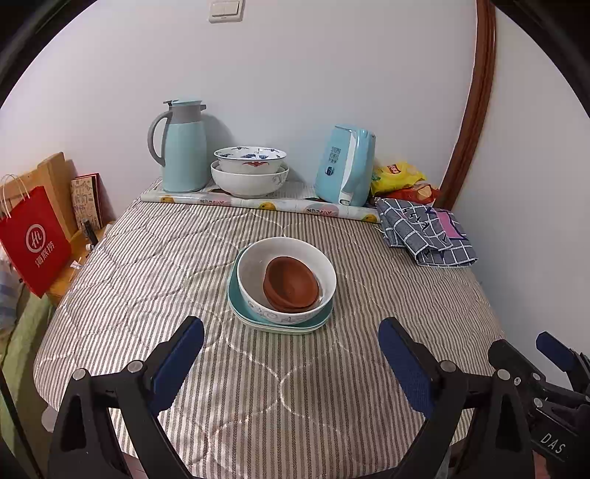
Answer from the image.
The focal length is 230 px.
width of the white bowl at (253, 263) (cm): 12.0
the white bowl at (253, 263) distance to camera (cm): 28.9
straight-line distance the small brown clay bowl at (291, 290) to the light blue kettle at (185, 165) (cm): 42.1
